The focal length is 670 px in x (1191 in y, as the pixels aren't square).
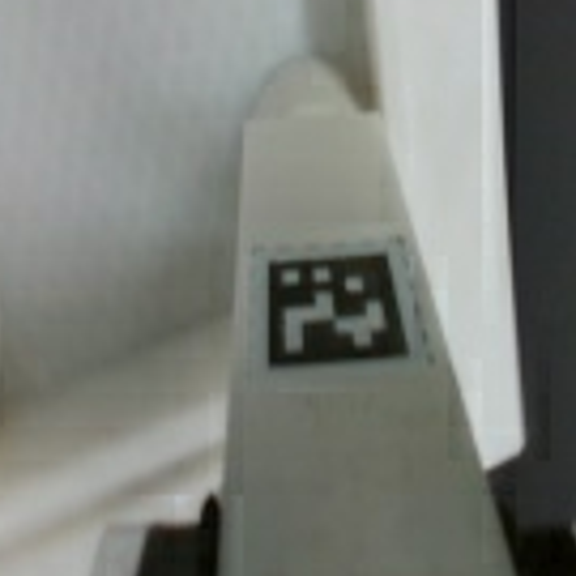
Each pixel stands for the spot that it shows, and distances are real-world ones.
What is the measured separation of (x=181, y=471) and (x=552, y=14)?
120mm

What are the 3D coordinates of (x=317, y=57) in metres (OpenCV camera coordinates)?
(0.008, -0.034, 0.176)

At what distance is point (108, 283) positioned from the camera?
188mm

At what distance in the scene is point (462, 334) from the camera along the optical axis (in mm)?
169

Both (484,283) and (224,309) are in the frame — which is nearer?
(484,283)

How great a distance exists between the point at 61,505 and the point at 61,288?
3.3 centimetres

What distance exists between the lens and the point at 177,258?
187 mm

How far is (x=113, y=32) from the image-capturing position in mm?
172

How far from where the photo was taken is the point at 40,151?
0.18 meters

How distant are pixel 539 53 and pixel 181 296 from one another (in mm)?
106

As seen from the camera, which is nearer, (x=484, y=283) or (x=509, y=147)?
(x=484, y=283)

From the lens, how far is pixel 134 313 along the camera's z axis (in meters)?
0.19

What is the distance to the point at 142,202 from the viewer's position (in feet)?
0.60

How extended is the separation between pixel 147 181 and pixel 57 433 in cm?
4.5

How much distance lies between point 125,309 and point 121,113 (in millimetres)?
32

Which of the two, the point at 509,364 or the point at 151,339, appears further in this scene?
the point at 151,339

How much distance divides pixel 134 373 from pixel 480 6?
4.23 inches

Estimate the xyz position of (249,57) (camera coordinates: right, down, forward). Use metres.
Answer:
(-0.010, -0.034, 0.175)

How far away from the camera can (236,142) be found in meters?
0.18

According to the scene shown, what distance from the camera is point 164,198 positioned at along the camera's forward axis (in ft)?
0.60

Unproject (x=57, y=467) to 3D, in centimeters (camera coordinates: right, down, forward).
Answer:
(-6.0, 2.6, 18.2)
